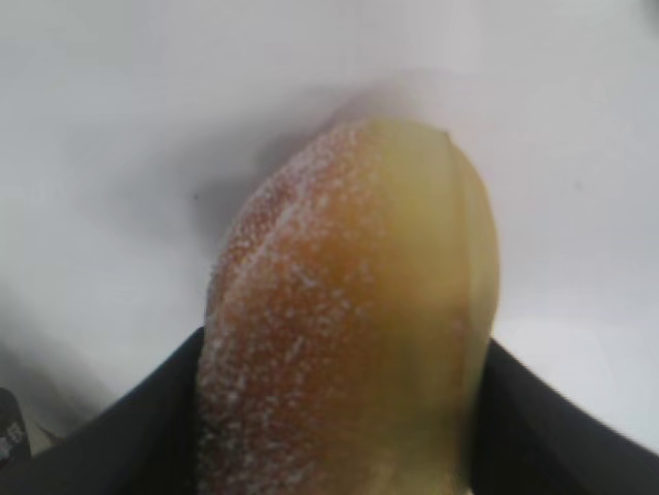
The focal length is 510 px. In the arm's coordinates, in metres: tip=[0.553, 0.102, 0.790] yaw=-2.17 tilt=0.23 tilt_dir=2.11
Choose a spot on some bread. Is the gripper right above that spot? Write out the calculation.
Bread: pixel (353, 294)
Where the gripper would land: (349, 287)
Error right in the image ~ 0.004 m
Error up in the image ~ 0.039 m
Image right, in the arm's axes = (cos(yaw), sin(yaw)) = (cos(-2.17), sin(-2.17)) = (-0.564, -0.826)
Image up, in the arm's axes = (-sin(yaw), cos(yaw)) = (0.826, -0.564)
Move = error right * image right + error up * image up = 0.004 * (-0.564, -0.826) + 0.039 * (0.826, -0.564) = (0.030, -0.025) m
Target = tip + move = (0.553, 0.102) + (0.030, -0.025) = (0.583, 0.077) m
Distance to move = sqrt(0.030**2 + (-0.025)**2) = 0.039 m
Lined up (within 0.02 m)? 0.039 >= 0.02, so no
